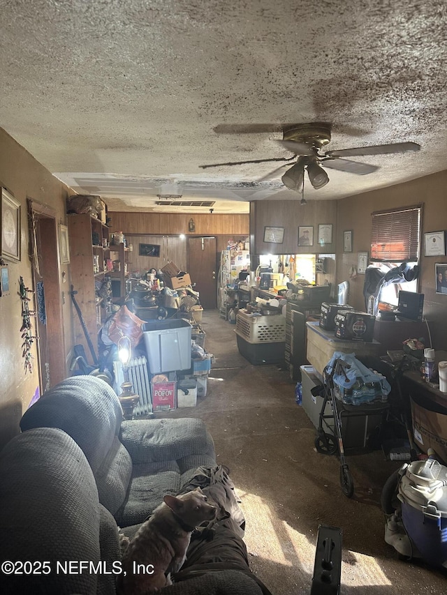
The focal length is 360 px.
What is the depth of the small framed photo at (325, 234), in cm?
519.9
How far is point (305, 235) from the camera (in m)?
5.21
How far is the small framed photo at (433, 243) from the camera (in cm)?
327.9
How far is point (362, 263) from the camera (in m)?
4.53
